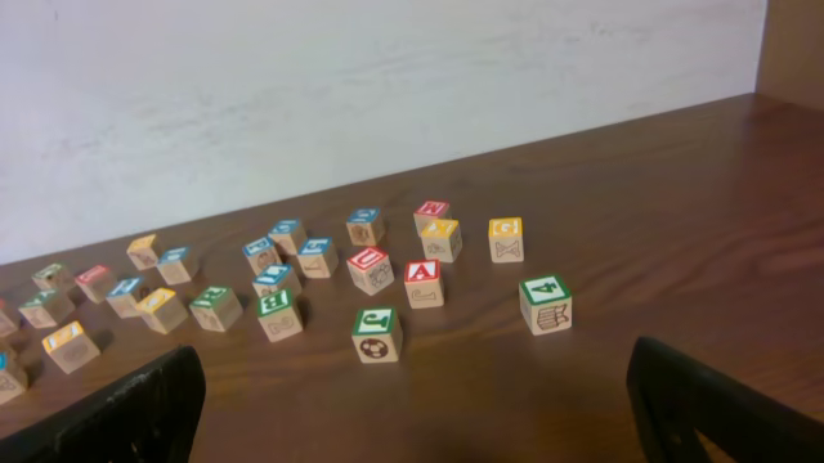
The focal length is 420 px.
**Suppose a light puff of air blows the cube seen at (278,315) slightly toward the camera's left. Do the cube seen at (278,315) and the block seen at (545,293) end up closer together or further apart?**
further apart

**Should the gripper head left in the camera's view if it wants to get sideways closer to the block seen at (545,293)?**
no

